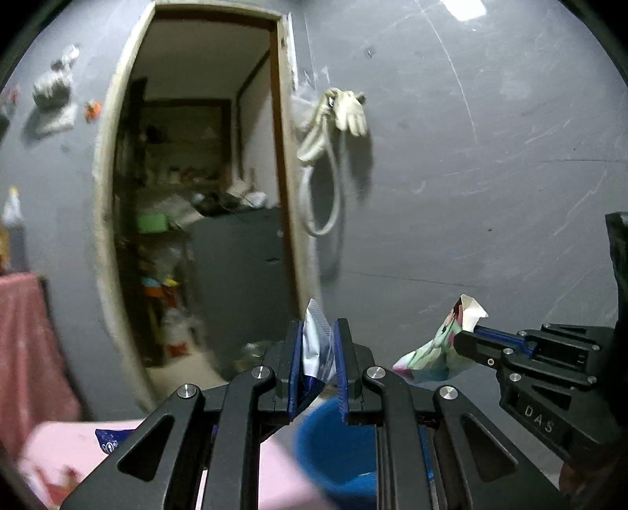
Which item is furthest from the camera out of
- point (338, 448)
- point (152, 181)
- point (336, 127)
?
point (152, 181)

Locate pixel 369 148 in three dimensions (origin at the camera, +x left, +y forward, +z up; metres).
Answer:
(-0.178, 0.718, 0.384)

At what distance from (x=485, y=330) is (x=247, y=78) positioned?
222.4cm

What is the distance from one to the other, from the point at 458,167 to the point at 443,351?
1.684 ft

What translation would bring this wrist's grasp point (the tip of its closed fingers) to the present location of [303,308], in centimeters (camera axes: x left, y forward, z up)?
(4.7, 80.5, -13.9)

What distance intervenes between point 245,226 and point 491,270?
3.423ft

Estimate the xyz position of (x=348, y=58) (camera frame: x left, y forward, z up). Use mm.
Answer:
(-128, 677, 804)

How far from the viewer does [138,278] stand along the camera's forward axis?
1155 millimetres

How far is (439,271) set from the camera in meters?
0.596

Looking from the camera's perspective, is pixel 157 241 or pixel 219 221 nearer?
pixel 219 221

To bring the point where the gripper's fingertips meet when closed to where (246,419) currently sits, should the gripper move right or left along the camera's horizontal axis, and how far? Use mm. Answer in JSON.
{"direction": "left", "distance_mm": 18}

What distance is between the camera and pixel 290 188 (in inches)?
34.79

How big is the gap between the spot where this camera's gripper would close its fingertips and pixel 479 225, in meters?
0.545

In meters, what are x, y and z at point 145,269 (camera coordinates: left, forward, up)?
(1.120, 1.304, -0.034)

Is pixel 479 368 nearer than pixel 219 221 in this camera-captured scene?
Yes

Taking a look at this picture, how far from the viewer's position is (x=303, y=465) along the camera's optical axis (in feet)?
0.826

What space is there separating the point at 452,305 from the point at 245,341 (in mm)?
966

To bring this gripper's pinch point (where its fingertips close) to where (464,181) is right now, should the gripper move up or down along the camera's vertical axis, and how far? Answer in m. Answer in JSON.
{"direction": "up", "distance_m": 0.243}

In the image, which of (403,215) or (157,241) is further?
(157,241)

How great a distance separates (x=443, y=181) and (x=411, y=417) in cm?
63.1

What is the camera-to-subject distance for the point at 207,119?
1734 millimetres

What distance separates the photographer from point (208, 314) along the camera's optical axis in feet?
3.386

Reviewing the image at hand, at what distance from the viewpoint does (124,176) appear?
3.502ft

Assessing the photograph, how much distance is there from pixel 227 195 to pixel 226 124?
1049mm

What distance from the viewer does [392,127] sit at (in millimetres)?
626

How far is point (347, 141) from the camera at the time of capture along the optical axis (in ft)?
2.593

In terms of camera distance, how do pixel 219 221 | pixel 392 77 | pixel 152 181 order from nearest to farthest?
pixel 392 77 < pixel 219 221 < pixel 152 181
